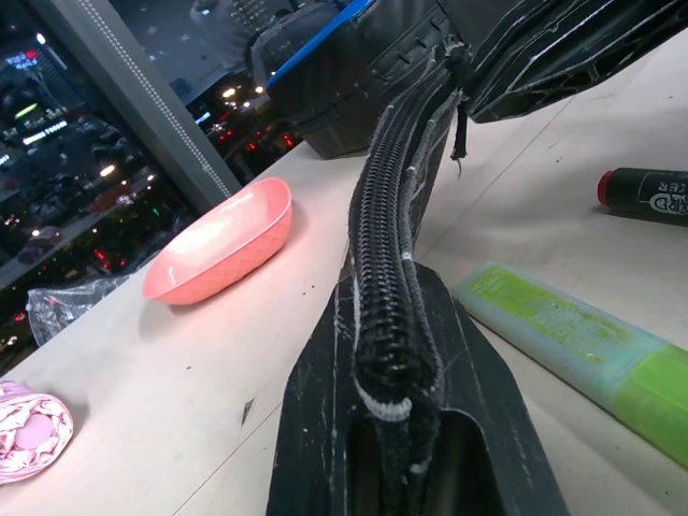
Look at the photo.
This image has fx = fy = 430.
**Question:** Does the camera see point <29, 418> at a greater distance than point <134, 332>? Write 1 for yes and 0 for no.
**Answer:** 0

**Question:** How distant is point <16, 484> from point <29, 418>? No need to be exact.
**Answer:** Just about 5 centimeters.

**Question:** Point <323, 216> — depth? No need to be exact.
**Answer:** 37 centimeters or so.

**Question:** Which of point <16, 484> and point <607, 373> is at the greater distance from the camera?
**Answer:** Point <16, 484>.

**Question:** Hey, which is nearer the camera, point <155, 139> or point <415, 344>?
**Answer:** Point <415, 344> is nearer.

